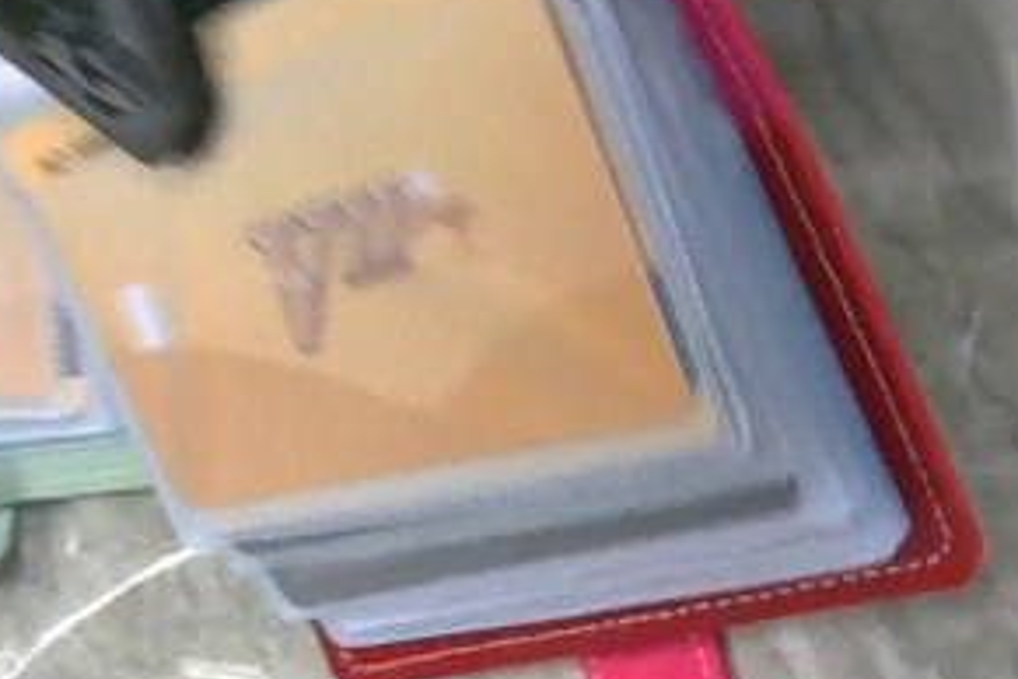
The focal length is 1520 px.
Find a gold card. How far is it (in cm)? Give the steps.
Pixel: (365, 292)
Endpoints: (246, 2), (462, 473)
Size in pixels = sqrt((462 - 246)^2 + (473 - 2)^2) = 518 px
True size ≈ 5.5 cm
Depth = focal length * true size / size in pixels = 1520 * 5.5 / 518 = 16.1 cm
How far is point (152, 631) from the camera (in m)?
0.254
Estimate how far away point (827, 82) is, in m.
0.182
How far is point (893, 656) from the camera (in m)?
0.192
